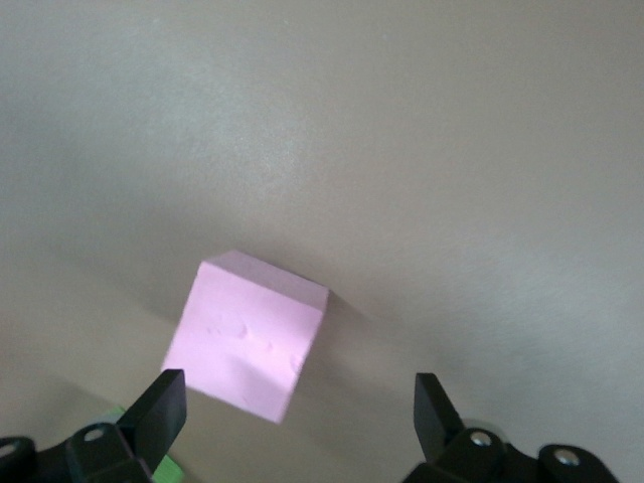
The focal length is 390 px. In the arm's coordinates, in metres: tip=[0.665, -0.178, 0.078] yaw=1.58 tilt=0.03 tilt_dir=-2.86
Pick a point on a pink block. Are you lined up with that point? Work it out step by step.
Pink block: at (252, 319)
Going straight down, the gripper lands at: (304, 373)
Error right in the picture: about -0.024 m
Error up in the picture: about 0.026 m
Picture right, in the arm's axes = (cos(yaw), sin(yaw)) = (cos(1.58), sin(1.58)) = (-0.009, 1.000)
Picture up, in the arm's axes = (-sin(yaw), cos(yaw)) = (-1.000, -0.009)
Move = error right * picture right + error up * picture up = -0.024 * (-0.009, 1.000) + 0.026 * (-1.000, -0.009) = (-0.026, -0.024) m
New position = tip + move = (0.665, -0.178) + (-0.026, -0.024) = (0.639, -0.202) m
Length of the move = sqrt((-0.026)^2 + (-0.024)^2) = 0.035 m
Lined up (within 0.02 m)? 0.035 >= 0.02, so no
